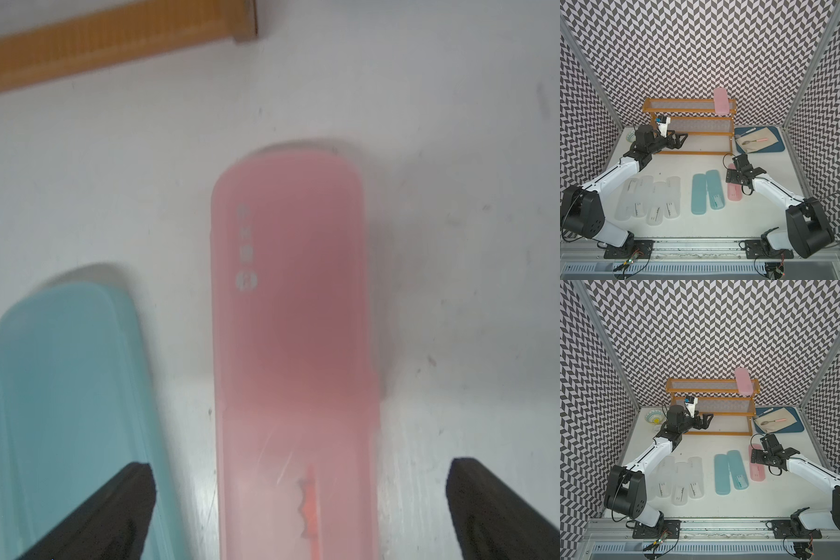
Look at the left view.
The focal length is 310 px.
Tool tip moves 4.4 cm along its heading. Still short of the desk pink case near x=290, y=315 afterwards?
yep
